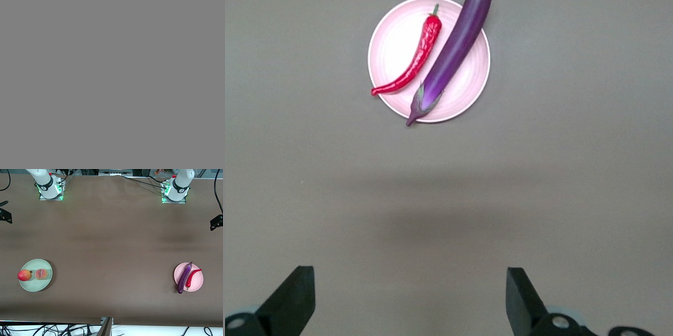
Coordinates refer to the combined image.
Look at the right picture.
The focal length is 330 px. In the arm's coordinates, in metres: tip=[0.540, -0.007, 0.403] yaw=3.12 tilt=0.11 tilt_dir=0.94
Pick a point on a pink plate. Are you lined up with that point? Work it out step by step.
Pink plate: at (396, 43)
Going straight down, the gripper lands at: (440, 146)
Gap right in the image: about -0.071 m
Gap up in the image: about 0.175 m
Image right, in the arm's axes = (cos(yaw), sin(yaw)) = (cos(3.12), sin(3.12)) = (-1.000, 0.022)
Image up, in the arm's axes = (-sin(yaw), cos(yaw)) = (-0.022, -1.000)
Move = gap right * image right + gap up * image up = -0.071 * (-1.000, 0.022) + 0.175 * (-0.022, -1.000) = (0.067, -0.177) m
Target = tip + move = (0.540, -0.007) + (0.067, -0.177) = (0.607, -0.184) m
Length of the move = sqrt(0.067^2 + (-0.177)^2) = 0.189 m
Lined up (within 0.02 m)? 0.189 >= 0.02, so no
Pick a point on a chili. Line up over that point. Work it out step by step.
Chili: at (419, 56)
Going straight down, the gripper lands at: (440, 146)
Gap right in the image: about -0.030 m
Gap up in the image: about 0.150 m
Image right, in the arm's axes = (cos(yaw), sin(yaw)) = (cos(3.12), sin(3.12)) = (-1.000, 0.022)
Image up, in the arm's axes = (-sin(yaw), cos(yaw)) = (-0.022, -1.000)
Move = gap right * image right + gap up * image up = -0.030 * (-1.000, 0.022) + 0.150 * (-0.022, -1.000) = (0.027, -0.151) m
Target = tip + move = (0.540, -0.007) + (0.027, -0.151) = (0.567, -0.158) m
Length of the move = sqrt(0.027^2 + (-0.151)^2) = 0.153 m
Lined up to begin with (within 0.02 m)? 0.153 >= 0.02, so no
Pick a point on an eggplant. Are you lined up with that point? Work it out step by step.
Eggplant: at (454, 39)
Going straight down, the gripper lands at: (440, 146)
Gap right in the image: about 0.026 m
Gap up in the image: about 0.171 m
Image right, in the arm's axes = (cos(yaw), sin(yaw)) = (cos(3.12), sin(3.12)) = (-1.000, 0.022)
Image up, in the arm's axes = (-sin(yaw), cos(yaw)) = (-0.022, -1.000)
Move = gap right * image right + gap up * image up = 0.026 * (-1.000, 0.022) + 0.171 * (-0.022, -1.000) = (-0.030, -0.170) m
Target = tip + move = (0.540, -0.007) + (-0.030, -0.170) = (0.510, -0.177) m
Length of the move = sqrt((-0.030)^2 + (-0.170)^2) = 0.173 m
Lined up (within 0.02 m)? 0.173 >= 0.02, so no
